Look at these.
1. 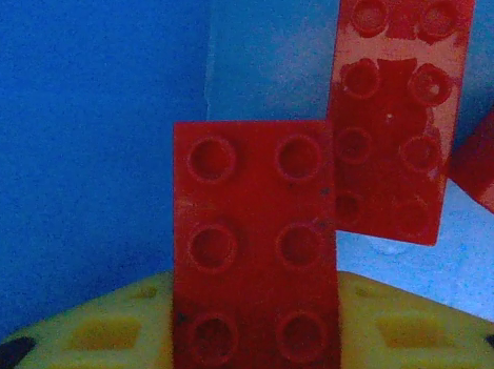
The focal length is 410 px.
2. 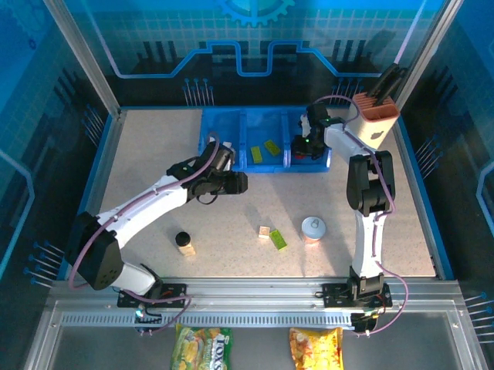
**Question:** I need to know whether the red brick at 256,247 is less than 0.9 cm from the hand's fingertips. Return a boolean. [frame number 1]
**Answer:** false

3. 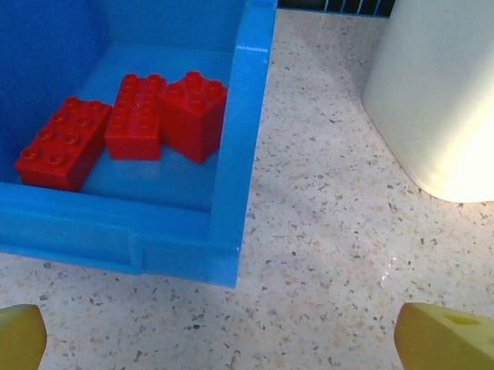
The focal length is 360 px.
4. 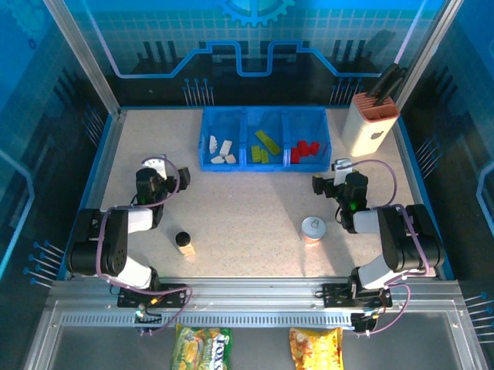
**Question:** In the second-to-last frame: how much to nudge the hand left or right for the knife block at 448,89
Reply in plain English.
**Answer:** The lateral offset of the knife block at 448,89 from the gripper fingertips is 12.1 cm right.

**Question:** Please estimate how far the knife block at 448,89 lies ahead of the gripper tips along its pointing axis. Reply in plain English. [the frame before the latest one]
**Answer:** In the gripper's forward direction, the gap from the tips to the knife block at 448,89 measures 12.1 cm.

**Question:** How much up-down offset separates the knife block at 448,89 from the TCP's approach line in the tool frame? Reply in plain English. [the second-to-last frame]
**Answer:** The end-effector-frame vertical offset from the gripper line to the knife block at 448,89 comes out to 3.9 cm up.

